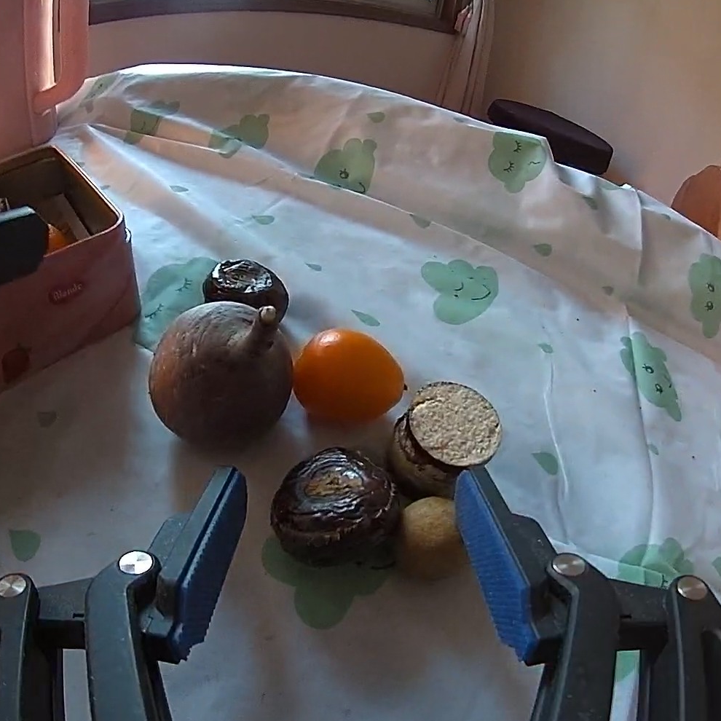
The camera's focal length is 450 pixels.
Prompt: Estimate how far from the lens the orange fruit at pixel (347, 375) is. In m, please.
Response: 0.15 metres

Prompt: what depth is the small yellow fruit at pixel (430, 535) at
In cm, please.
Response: 12 centimetres

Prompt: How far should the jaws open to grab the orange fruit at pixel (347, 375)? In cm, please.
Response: 4 centimetres

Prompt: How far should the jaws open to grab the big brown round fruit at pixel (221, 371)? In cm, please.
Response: 5 centimetres

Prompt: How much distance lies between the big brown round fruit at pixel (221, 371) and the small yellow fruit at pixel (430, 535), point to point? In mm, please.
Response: 75 millimetres

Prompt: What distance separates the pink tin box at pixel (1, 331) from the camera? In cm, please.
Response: 13 centimetres

